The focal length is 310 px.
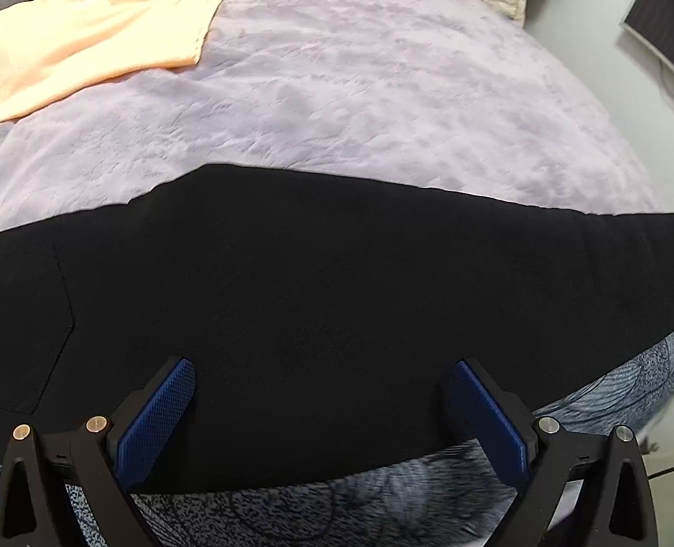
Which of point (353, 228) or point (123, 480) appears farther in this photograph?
point (353, 228)

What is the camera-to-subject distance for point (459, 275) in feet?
0.499

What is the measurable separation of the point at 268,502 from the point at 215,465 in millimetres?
27

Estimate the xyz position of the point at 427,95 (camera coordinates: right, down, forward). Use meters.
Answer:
(0.095, -0.181, 0.269)

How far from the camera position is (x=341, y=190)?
0.163m

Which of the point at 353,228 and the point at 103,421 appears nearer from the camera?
the point at 103,421

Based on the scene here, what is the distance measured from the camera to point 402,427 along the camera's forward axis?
0.118 meters

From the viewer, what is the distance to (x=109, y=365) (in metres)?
0.105

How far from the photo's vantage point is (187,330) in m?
0.120

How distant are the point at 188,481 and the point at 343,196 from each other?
0.512 ft

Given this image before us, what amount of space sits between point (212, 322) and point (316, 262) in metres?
0.055

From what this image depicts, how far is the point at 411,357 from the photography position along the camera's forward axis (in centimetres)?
13.1

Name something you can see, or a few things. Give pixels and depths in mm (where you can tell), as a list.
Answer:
- lilac bed cover (369, 101): 245 mm
- peach garment (69, 51)

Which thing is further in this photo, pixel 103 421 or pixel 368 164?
pixel 368 164

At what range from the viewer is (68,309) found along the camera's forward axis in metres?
0.110

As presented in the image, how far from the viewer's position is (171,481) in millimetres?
92

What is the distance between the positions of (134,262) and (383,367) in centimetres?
12.6

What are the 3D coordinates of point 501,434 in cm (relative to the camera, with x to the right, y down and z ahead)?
(4.8, 4.6, 7.1)
